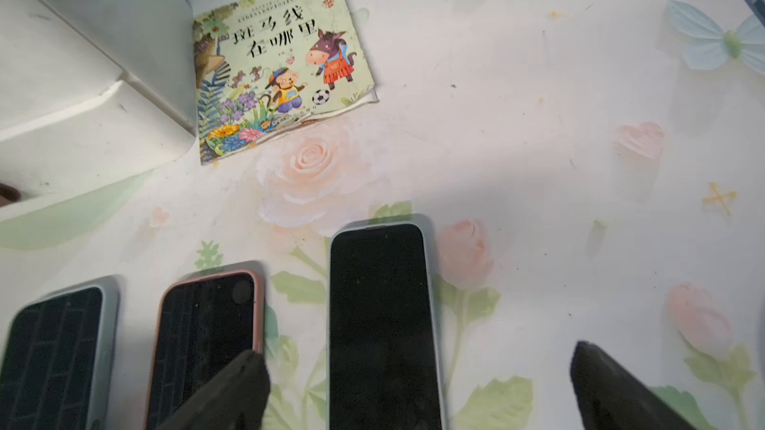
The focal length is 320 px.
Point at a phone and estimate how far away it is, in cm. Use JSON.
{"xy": [383, 355], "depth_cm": 21.4}
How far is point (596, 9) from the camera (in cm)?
33.3
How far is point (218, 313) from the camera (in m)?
0.236
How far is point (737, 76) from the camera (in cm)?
28.8
